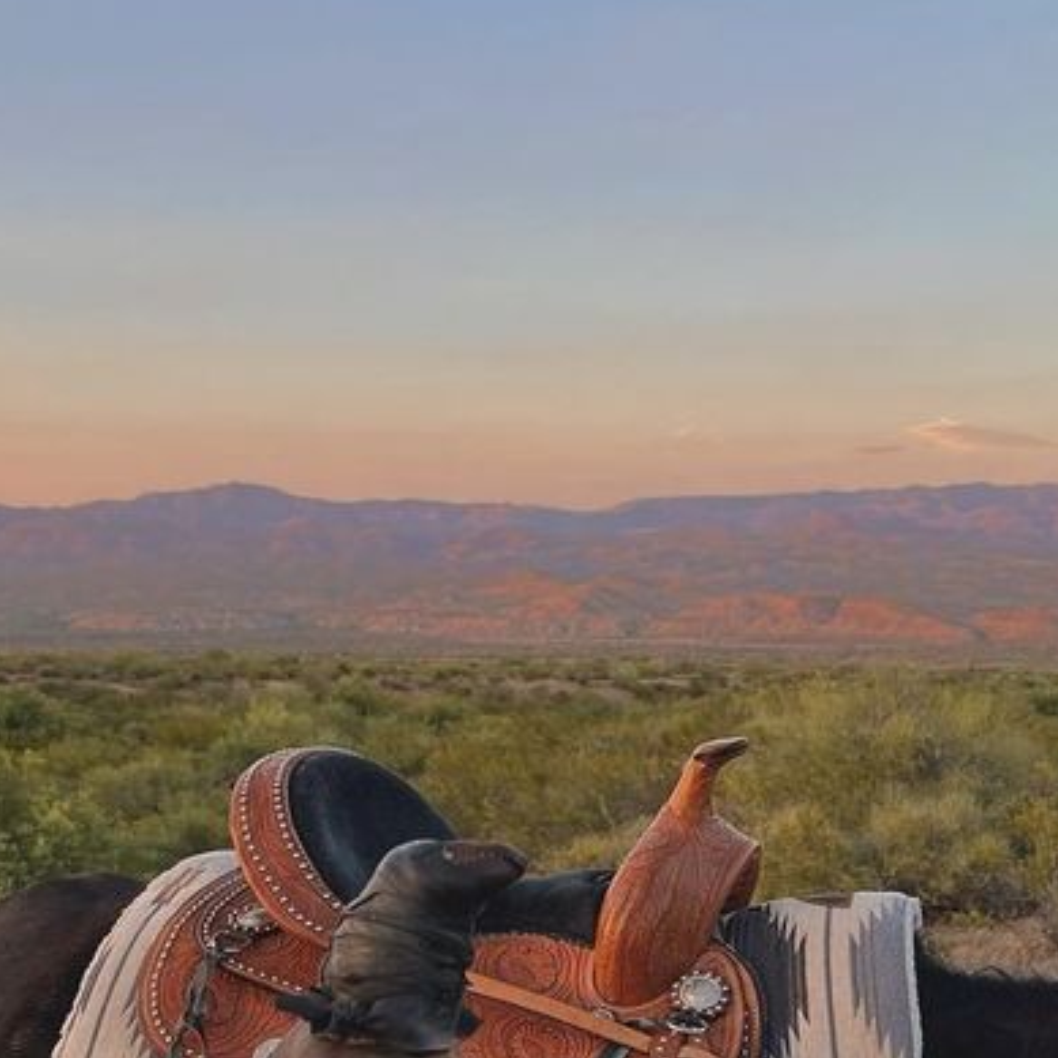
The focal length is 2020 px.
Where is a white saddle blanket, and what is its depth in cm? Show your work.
Location: (781, 945)
Opposite edges: (72, 1010), (920, 1051)
Apparent span = √((920 − 72)² + (1051 − 1010)²) = 849 px
Real span ≈ 75.8 cm
Distance = focal length × real span / apparent span = 2020 × 75.8 / 849 = 180.3 cm
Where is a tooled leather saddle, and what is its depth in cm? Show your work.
Location: (531, 972)
Opposite edges: (134, 912), (760, 999)
Apparent span = √((760 − 134)² + (999 − 912)²) = 632 px
Real span ≈ 58.1 cm
Distance = focal length × real span / apparent span = 2020 × 58.1 / 632 = 185.7 cm
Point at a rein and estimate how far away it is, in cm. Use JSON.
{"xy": [640, 1048], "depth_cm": 178.7}
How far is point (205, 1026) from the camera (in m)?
1.90
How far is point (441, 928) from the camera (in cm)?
106.8
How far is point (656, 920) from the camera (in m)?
1.79
